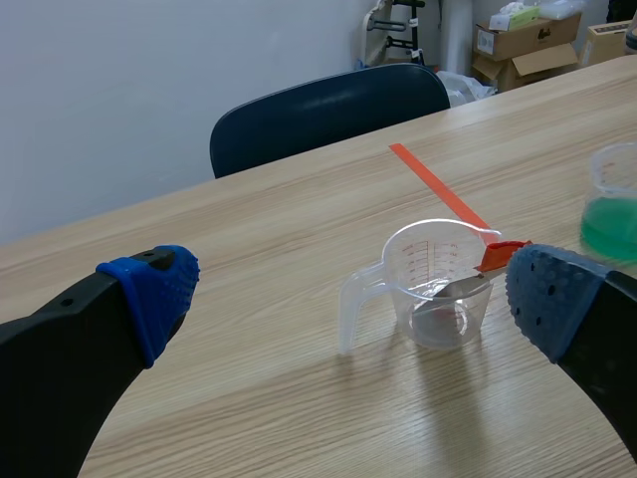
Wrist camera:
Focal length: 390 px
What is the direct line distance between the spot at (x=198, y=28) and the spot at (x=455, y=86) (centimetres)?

175.6 cm.

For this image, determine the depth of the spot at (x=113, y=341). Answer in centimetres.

8.4 cm.

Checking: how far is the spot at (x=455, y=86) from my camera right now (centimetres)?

228.9 cm.

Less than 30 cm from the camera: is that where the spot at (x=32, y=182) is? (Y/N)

N.

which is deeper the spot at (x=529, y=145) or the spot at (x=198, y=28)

The spot at (x=198, y=28).

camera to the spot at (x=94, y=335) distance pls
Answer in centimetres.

7.7 cm.

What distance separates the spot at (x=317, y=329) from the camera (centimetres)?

38.4 cm.

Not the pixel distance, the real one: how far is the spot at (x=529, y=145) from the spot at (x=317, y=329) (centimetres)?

41.8 cm.

